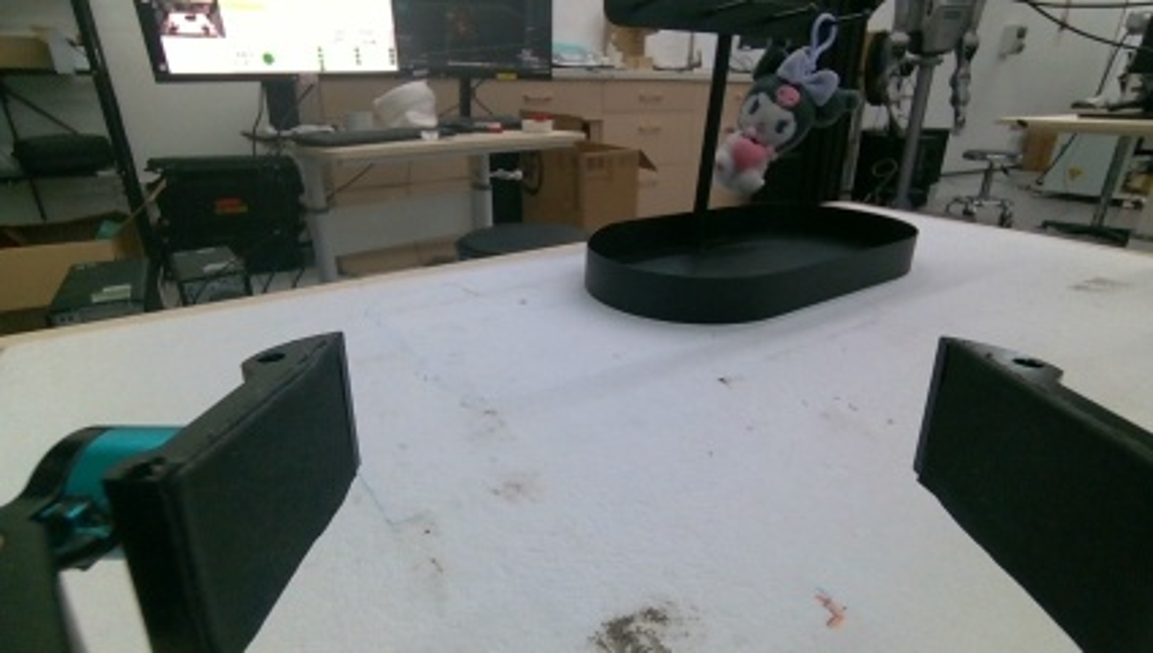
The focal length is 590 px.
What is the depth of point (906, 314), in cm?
37.8
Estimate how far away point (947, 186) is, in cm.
373.6
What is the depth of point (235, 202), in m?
2.42
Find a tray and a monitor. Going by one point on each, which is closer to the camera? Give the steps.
Tray: at (751, 278), depth ≈ 35.0 cm
Monitor: at (213, 39), depth ≈ 137.1 cm
Compare the depths: 35.0 < 137.1
Answer: tray
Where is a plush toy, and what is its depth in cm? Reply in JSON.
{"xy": [795, 102], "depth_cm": 46.6}
